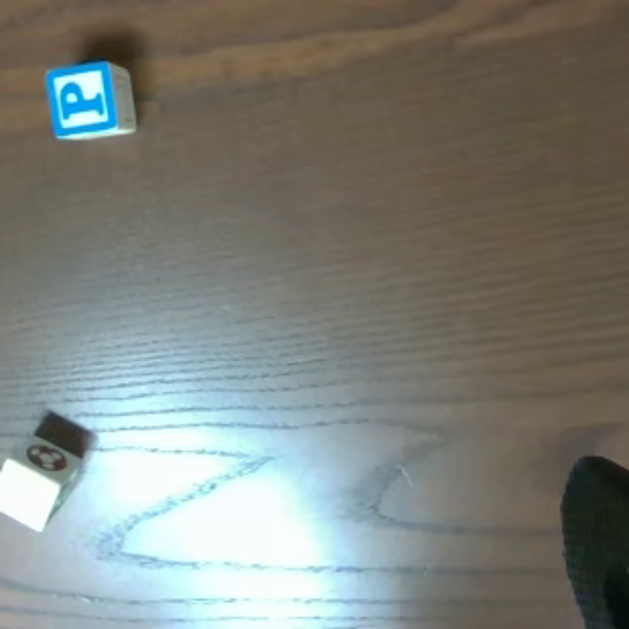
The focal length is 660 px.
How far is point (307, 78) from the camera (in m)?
0.301
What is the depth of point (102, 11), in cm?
31.1
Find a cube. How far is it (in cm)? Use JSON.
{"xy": [90, 88], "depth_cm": 28.7}
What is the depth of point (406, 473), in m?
0.324
